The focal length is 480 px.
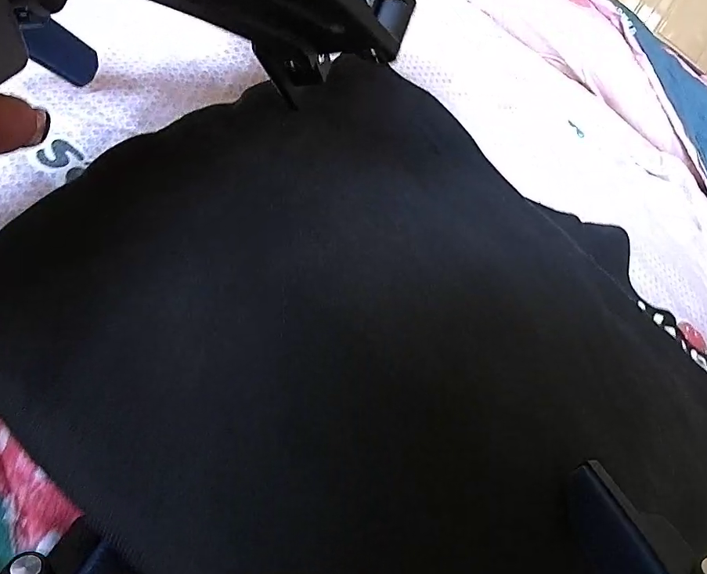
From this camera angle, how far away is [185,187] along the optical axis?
0.123 m

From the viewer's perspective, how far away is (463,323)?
5.25 inches

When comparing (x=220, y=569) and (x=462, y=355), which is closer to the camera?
(x=220, y=569)

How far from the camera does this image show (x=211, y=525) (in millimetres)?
81

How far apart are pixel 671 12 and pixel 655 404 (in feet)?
8.412

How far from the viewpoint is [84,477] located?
3.04 inches

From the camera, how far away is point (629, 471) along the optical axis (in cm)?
12.8

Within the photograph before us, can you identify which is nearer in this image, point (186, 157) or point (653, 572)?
point (653, 572)

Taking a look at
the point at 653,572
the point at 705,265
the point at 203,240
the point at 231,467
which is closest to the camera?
the point at 653,572

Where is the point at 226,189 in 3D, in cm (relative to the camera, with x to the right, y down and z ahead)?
(-3.5, -2.7, 12.8)

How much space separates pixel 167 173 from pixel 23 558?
0.330 ft

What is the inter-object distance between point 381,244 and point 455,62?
32.6 cm

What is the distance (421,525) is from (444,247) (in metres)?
0.086

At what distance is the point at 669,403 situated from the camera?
0.519 feet

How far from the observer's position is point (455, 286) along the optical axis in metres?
0.141

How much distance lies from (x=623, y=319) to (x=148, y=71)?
0.242 m

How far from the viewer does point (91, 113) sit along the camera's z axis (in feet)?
0.558

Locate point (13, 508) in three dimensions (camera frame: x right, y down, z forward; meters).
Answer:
(-0.073, 0.044, 0.075)

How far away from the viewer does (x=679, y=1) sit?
1.647 metres

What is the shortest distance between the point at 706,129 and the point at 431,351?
0.946 metres

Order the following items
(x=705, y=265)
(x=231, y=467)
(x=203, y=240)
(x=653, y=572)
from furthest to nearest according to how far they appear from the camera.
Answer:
(x=705, y=265) > (x=203, y=240) > (x=231, y=467) > (x=653, y=572)

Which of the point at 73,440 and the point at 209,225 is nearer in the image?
the point at 73,440

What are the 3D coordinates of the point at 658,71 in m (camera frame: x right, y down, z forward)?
(0.621, -0.466, 0.777)
